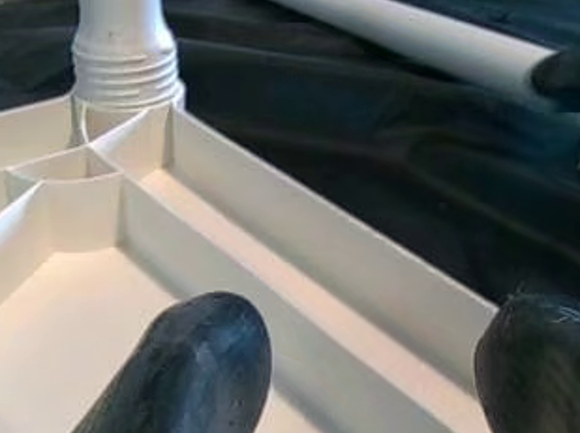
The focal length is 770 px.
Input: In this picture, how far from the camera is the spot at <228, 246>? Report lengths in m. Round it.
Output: 0.31 metres.
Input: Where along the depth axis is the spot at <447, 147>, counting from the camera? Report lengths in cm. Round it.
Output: 41 centimetres.
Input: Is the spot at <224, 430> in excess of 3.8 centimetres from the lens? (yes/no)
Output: Yes.
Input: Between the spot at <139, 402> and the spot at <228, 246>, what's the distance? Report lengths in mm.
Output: 241 millimetres.
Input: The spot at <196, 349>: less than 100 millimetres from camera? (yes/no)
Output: Yes.
